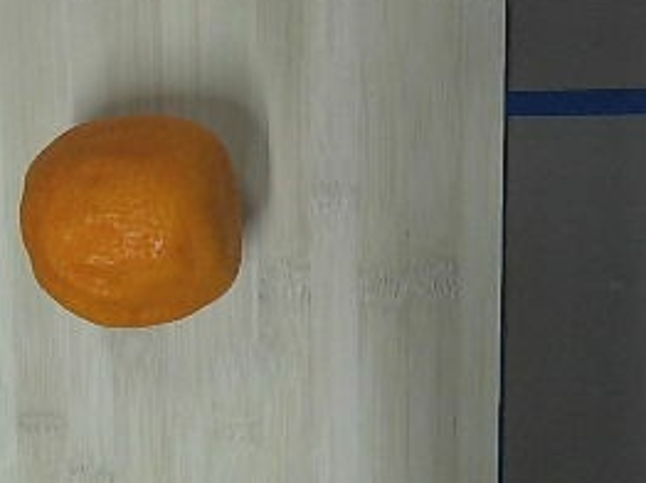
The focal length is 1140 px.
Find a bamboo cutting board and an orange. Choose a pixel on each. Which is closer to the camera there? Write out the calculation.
Bamboo cutting board: at (269, 464), depth ~ 45.0 cm
Orange: at (129, 198), depth ~ 36.3 cm
Comparison: 36.3 < 45.0
Closer: orange
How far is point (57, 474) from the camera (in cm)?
44.8
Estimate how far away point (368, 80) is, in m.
0.42
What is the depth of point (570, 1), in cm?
42.7
